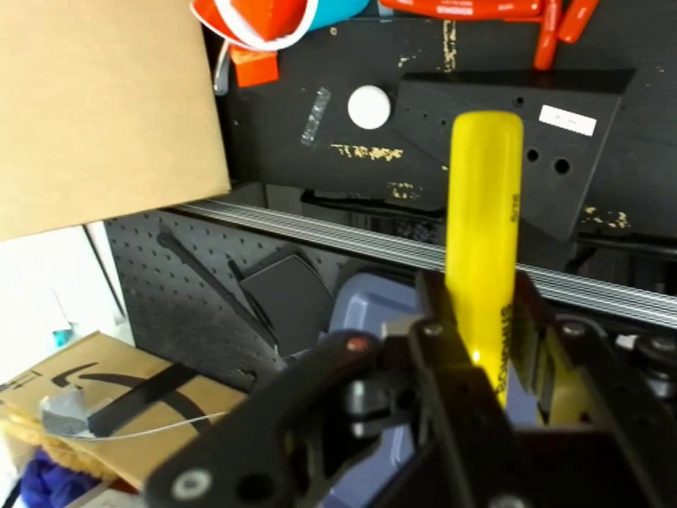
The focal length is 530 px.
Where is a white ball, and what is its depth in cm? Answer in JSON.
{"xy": [369, 107], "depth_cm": 50.0}
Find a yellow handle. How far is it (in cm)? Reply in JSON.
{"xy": [483, 217], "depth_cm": 14.5}
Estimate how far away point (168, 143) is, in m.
0.57
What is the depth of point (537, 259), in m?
0.49
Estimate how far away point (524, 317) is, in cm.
14.3
